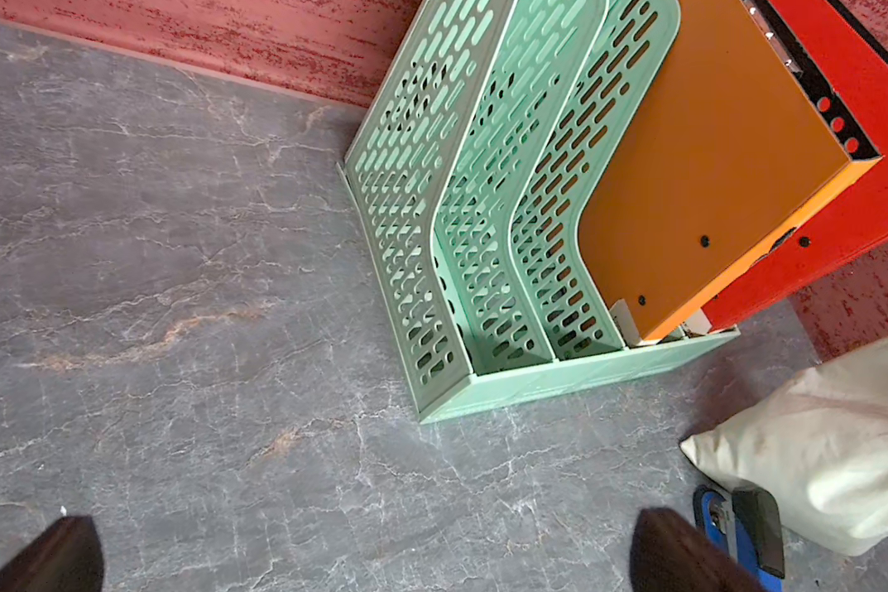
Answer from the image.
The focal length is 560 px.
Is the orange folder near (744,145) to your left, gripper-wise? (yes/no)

No

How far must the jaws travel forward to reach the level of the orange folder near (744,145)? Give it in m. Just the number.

0.282

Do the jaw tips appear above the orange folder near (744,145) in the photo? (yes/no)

No

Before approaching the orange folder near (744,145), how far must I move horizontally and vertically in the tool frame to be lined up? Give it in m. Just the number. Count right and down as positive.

[0.246, 0.034]

